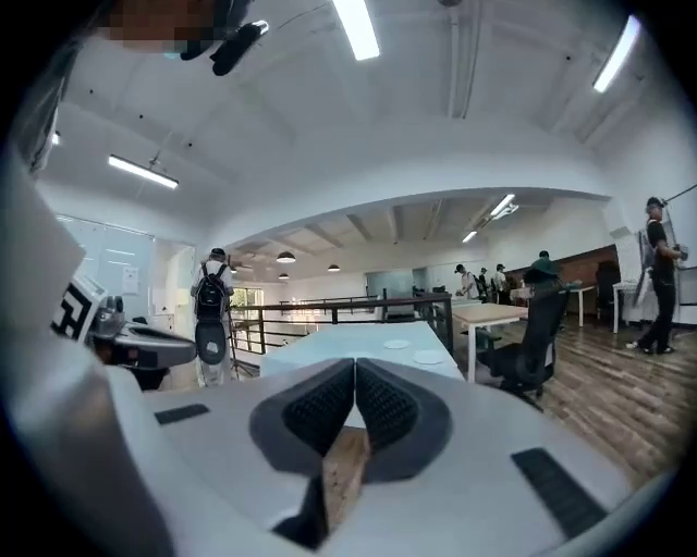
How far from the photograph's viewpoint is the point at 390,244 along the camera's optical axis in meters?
6.643

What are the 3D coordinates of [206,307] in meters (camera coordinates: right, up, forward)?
(-1.563, -0.330, 1.368)

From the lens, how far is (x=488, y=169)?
4.697 ft

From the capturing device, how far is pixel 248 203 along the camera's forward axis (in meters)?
2.568

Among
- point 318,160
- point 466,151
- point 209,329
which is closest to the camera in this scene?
point 209,329

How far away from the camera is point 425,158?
1693mm

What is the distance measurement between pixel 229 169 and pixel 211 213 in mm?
1229

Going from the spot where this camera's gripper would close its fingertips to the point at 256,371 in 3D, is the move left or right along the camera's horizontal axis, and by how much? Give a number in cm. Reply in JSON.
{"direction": "left", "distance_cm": 140.9}

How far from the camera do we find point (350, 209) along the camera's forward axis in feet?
6.484

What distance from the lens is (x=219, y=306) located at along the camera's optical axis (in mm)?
1434

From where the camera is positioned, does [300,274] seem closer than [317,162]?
No

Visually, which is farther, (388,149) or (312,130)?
(312,130)

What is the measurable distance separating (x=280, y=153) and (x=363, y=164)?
1680 mm

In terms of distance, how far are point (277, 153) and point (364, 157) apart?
1.730 metres

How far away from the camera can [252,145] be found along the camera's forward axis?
2.175 metres

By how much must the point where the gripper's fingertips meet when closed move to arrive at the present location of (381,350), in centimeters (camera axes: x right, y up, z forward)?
(15.6, -36.1, 74.8)

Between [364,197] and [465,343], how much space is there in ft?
9.420

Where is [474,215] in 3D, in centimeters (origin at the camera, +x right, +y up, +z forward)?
(407.3, 205.7, 468.8)

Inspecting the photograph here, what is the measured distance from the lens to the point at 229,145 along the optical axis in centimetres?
202.4

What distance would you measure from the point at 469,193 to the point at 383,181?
1045 mm

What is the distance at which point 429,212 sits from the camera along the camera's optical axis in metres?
4.960

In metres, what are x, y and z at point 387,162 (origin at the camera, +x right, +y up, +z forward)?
(0.415, 1.456, 1.837)

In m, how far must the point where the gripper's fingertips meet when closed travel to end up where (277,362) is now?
0.889

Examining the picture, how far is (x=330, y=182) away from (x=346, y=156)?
1.557ft

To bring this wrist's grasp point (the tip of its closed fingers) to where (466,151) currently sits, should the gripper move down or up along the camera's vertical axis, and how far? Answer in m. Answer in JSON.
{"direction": "up", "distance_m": 1.627}

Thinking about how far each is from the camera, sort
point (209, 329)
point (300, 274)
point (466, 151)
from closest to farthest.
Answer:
point (209, 329) < point (466, 151) < point (300, 274)
